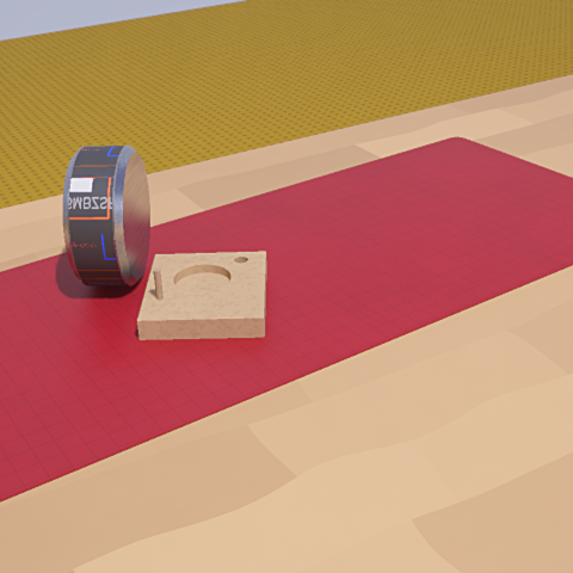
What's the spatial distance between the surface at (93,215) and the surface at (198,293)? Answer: About 2.9 inches.
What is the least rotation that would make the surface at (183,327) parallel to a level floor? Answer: About 90°.
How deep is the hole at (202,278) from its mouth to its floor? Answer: About 0.2 inches.
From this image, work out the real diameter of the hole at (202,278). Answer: About 1.4 inches.
